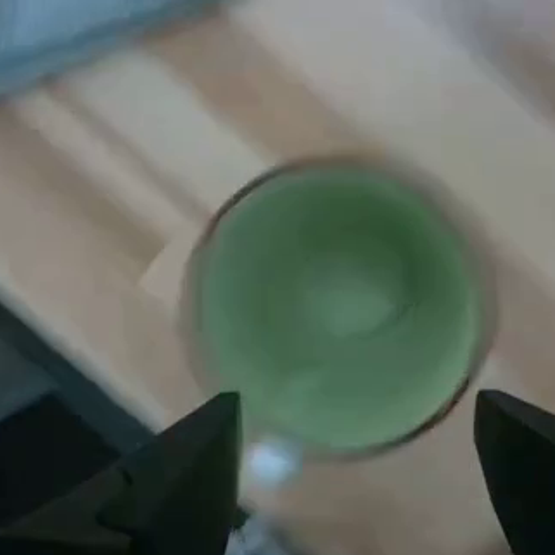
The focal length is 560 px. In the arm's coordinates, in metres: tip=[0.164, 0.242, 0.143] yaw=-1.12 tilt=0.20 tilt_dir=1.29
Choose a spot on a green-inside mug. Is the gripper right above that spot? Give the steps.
Green-inside mug: at (339, 310)
Going straight down, the gripper lands at: (376, 281)
Offset right in the picture ≈ -0.016 m
Offset up in the picture ≈ -0.013 m
Picture right, in the arm's axes = (cos(yaw), sin(yaw)) = (cos(-1.12), sin(-1.12)) = (0.436, -0.900)
Picture up, in the arm's axes = (-sin(yaw), cos(yaw)) = (0.900, 0.436)
Move = offset right × picture right + offset up × picture up = -0.016 × (0.436, -0.900) + (-0.013) × (0.900, 0.436) = (-0.019, 0.009) m
Goal = tip + move = (0.164, 0.242) + (-0.019, 0.009) = (0.145, 0.251) m
Distance to move = √((-0.019)² + 0.009²) = 0.021 m
Lined up (within 0.02 m)? 0.021 ≥ 0.02, so no
